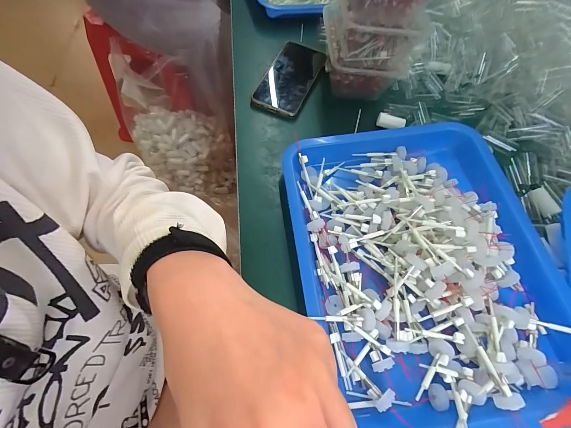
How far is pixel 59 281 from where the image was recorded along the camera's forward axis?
0.224 m

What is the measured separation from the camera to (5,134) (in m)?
0.179

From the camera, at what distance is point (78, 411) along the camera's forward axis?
25.4 cm

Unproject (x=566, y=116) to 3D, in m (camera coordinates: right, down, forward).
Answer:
(0.452, -0.156, 0.450)

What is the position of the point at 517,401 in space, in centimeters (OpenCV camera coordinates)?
(19.0, 15.4, 22.9)

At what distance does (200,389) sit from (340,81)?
0.481m

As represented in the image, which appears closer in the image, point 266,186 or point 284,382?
point 284,382

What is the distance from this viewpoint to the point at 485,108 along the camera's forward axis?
48.2cm

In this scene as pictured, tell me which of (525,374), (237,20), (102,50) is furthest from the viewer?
(102,50)

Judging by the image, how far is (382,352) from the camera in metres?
0.266

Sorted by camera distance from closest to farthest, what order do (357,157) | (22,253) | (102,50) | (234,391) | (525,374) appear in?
(234,391) < (22,253) < (525,374) < (357,157) < (102,50)

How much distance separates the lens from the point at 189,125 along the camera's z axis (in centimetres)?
104.0

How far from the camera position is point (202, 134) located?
105.4 centimetres

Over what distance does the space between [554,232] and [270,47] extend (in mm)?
531

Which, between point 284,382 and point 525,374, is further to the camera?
point 525,374

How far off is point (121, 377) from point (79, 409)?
0.091 m

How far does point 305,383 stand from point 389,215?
0.745 ft

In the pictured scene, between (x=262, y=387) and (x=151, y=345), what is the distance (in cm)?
32.8

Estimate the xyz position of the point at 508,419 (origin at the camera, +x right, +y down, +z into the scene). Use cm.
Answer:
(18.6, 17.2, 23.4)

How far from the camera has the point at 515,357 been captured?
26.8 cm

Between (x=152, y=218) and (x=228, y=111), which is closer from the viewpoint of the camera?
(x=152, y=218)

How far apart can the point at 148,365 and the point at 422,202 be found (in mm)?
397

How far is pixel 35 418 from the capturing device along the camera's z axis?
21.6 centimetres
